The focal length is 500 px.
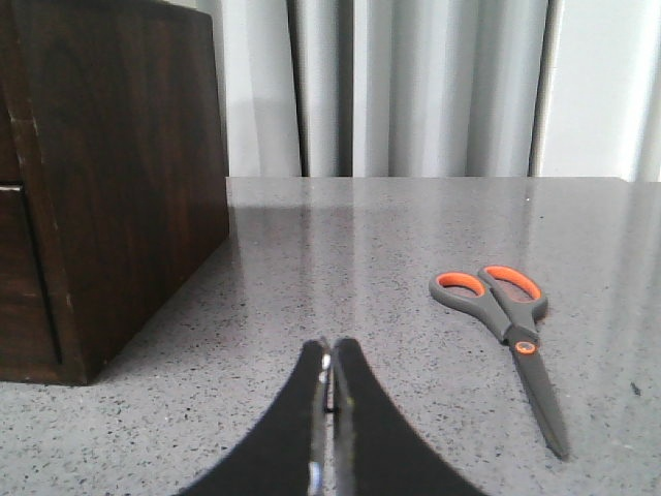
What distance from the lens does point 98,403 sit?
269 mm

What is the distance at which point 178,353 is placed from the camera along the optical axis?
1.022ft

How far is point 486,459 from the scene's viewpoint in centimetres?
22.9

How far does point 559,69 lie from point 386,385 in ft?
1.847

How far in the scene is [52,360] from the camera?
0.277 metres

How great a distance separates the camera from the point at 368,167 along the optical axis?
2.431ft

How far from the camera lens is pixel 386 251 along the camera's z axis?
1.531ft

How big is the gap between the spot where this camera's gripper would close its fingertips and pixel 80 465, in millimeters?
176

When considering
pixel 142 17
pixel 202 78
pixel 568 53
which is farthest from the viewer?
pixel 568 53

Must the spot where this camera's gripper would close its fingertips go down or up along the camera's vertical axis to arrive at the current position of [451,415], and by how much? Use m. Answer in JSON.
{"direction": "down", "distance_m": 0.058}

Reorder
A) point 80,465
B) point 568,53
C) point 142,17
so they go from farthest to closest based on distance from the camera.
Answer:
point 568,53 > point 142,17 > point 80,465

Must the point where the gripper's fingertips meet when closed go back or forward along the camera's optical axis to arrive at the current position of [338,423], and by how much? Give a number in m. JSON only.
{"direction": "back", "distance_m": 0.026}

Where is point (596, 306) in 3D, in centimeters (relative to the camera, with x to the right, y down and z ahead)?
(18.5, 4.9, 36.0)

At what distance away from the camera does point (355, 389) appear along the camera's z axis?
0.294ft

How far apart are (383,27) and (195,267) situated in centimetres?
42.8

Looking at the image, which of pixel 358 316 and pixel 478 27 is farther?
pixel 478 27

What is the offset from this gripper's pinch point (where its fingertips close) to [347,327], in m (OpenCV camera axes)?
(0.008, 0.029, 0.222)

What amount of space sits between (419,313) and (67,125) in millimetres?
244

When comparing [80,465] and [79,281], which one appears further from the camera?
[79,281]

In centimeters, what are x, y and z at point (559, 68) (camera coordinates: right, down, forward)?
(29.6, -22.1, 67.1)

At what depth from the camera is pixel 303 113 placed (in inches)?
28.58

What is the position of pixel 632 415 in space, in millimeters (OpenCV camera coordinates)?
(149, 89, 254)

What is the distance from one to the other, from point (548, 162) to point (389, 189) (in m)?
0.236

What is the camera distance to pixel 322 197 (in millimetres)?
644

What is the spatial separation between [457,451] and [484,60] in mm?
595

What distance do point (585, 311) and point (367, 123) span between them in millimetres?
436

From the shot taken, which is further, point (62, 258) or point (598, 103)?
point (598, 103)
